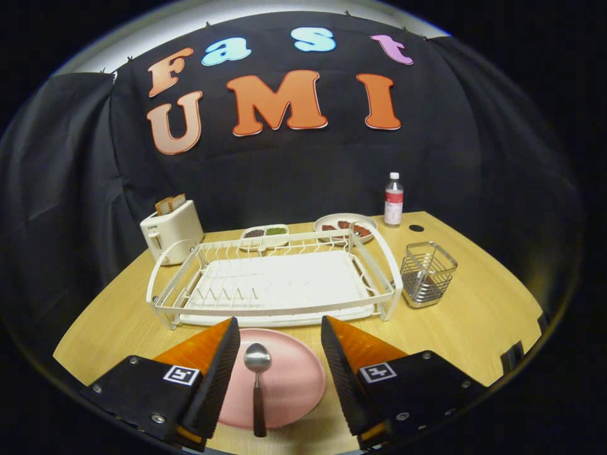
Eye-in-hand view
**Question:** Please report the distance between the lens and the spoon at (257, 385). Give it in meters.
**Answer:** 0.189 m

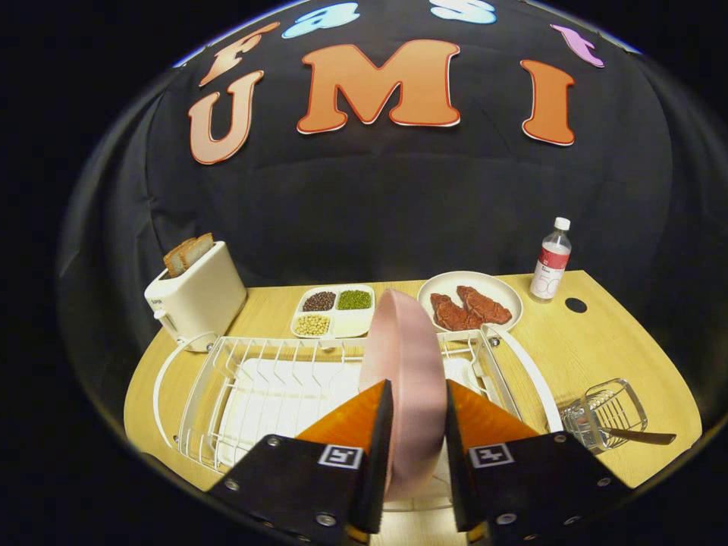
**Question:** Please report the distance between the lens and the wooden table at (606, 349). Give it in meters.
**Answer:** 0.244 m

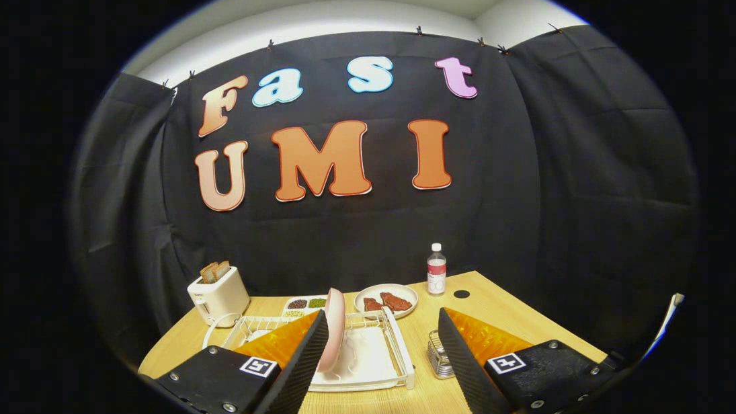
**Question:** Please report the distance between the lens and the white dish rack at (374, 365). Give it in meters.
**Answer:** 0.337 m

